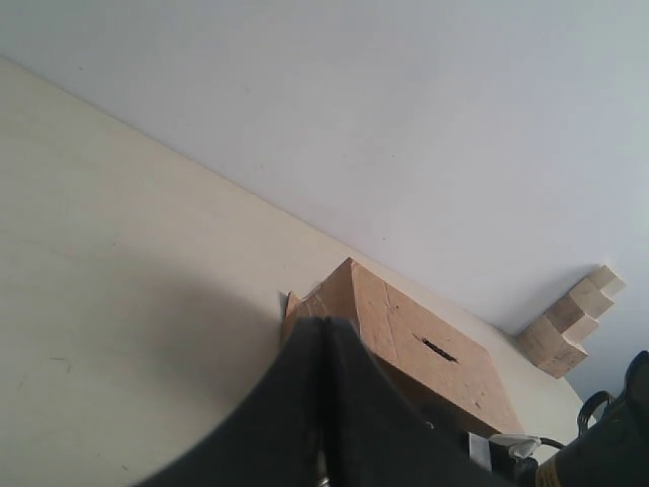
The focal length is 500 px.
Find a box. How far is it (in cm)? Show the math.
Location: (433, 364)
Edge pixels: (310, 294), (507, 397)
Apparent size = √((507 − 310)² + (397 − 294)²) = 222 px
True size ≈ 20.8 cm
Depth = focal length × true size ÷ apparent size = 500 × 20.8 ÷ 222 = 46.8 cm
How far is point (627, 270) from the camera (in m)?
0.967
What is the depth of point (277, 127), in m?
0.687
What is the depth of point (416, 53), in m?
0.660
